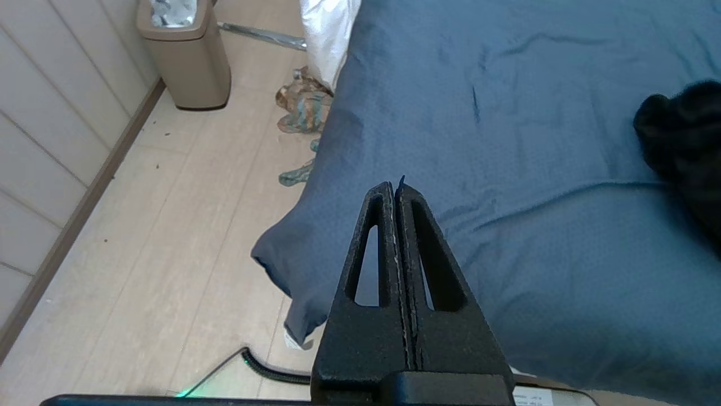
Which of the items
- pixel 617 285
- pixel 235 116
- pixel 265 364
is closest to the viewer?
pixel 617 285

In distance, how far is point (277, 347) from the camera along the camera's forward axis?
90.4cm

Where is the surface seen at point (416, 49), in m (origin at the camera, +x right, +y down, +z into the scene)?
(0.083, -0.224, 0.506)

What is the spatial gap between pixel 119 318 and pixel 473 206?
913mm

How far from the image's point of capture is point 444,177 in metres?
0.439

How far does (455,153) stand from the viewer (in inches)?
17.72

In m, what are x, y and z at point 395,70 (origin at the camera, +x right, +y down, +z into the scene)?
(0.051, -0.189, 0.491)

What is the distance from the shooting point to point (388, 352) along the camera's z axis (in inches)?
2.82

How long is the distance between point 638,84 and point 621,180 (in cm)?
17.0

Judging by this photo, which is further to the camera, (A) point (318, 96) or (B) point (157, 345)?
(A) point (318, 96)

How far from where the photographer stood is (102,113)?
0.991 m

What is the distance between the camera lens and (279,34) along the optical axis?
4.268ft

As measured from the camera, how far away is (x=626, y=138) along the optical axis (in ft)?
1.535

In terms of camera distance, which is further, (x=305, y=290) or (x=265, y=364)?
(x=265, y=364)

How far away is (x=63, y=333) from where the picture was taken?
0.882 meters

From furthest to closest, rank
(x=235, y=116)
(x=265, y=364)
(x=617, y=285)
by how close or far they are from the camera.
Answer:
(x=235, y=116) → (x=265, y=364) → (x=617, y=285)

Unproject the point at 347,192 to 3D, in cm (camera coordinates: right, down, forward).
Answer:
(-1.2, -2.1, 44.7)

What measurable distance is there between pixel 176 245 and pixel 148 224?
0.339 feet

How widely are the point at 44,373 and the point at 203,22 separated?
36.38 inches

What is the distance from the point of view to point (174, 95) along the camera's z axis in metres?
1.107

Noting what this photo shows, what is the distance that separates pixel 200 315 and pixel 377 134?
0.728 metres

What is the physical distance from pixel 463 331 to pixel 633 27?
2.348 feet

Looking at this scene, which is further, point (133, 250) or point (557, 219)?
point (133, 250)
